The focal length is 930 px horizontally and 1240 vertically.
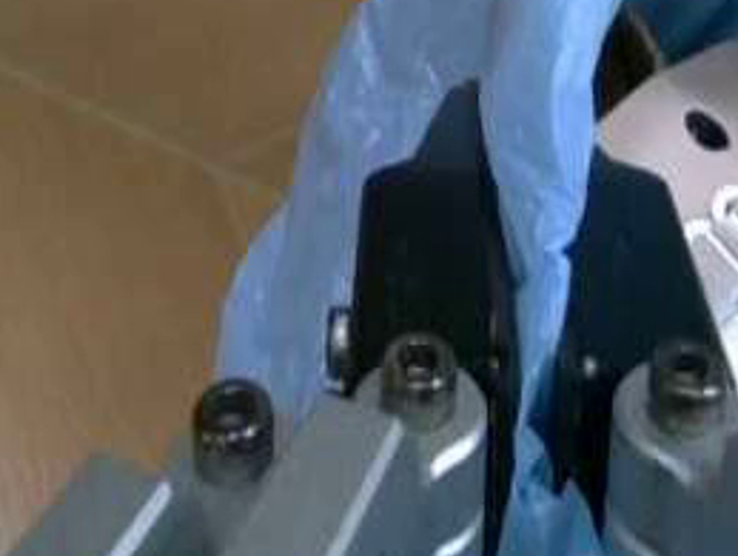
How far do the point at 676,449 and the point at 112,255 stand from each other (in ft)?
1.198

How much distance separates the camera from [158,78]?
1.500 ft

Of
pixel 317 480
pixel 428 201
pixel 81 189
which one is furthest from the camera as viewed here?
pixel 81 189

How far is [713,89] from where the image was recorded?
0.144 metres

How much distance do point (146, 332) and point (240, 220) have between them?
2.41 inches

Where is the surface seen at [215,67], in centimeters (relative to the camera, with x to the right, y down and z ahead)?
(-7.8, -8.1, 47.0)

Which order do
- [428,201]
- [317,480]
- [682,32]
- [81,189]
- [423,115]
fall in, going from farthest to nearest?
[81,189] > [682,32] > [423,115] > [428,201] > [317,480]

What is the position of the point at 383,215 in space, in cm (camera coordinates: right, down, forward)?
(0.2, -0.5, 10.2)

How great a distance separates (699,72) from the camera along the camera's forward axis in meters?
0.145

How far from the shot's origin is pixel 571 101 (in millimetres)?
84

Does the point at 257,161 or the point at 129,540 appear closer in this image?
the point at 129,540

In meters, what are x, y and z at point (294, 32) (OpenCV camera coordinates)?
(-0.039, -0.099, 0.491)

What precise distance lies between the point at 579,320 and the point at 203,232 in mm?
355

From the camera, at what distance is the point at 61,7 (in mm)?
458

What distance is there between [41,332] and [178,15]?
146mm

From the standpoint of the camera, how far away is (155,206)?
0.432 m

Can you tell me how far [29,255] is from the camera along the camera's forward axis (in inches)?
16.04

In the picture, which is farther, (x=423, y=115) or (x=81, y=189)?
(x=81, y=189)

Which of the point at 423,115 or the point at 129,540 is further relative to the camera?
the point at 423,115

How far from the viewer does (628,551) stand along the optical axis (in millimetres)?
88

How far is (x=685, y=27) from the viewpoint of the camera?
0.541 ft

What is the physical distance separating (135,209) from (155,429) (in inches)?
3.15

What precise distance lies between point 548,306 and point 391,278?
1.6cm
